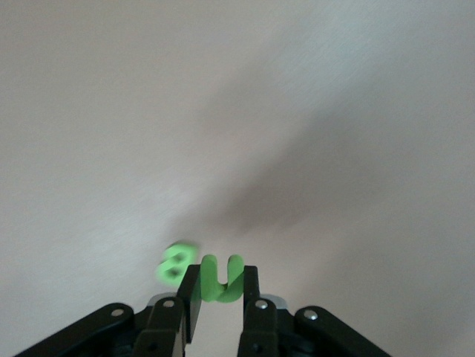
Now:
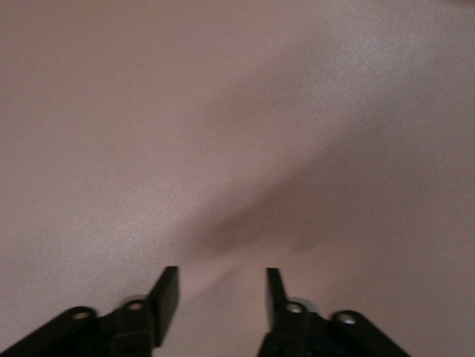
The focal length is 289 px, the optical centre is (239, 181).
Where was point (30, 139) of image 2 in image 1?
[86, 96]
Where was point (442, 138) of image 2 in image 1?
[446, 40]
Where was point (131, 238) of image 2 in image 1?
[189, 171]
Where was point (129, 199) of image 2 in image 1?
[182, 136]
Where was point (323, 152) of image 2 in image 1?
[345, 67]
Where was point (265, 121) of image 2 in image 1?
[291, 48]
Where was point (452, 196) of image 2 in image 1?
[462, 90]
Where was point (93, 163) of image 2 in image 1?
[146, 108]
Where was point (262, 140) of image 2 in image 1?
[291, 65]
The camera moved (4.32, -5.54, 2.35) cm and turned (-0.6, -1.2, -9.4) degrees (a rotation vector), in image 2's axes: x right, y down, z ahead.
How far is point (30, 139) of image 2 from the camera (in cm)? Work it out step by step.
Same point in image 1: (86, 96)
Lens distortion: small
Without the rotation = (86, 96) rotated by (0.6, 1.2, 9.4) degrees = (109, 70)
Shift in x = 109 − 30 = 79 px
Pixels from centre = 109 − 239 = -130 px
Depth = (focal length × move right − pixels from centre × move ahead) / shift = (289 × 4.32 − (-130) × 2.35) / 79 = (1248.48 − (-305.5)) / 79 = 1553.98 / 79 = 19.7 cm
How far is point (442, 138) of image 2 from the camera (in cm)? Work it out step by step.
Same point in image 1: (446, 40)
Lens distortion: small
Without the rotation = (446, 40) rotated by (0.6, 1.2, 9.4) degrees = (477, 71)
Shift in y = 71 − 138 = -67 px
Pixels from centre = 71 − 181 = -110 px
Depth = (focal length × move down − pixels from centre × move ahead) / shift = (289 × (-5.54) − (-110) × 2.35) / (-67) = (-1601.06 − (-258.5)) / (-67) = -1342.56 / (-67) = 20.0 cm
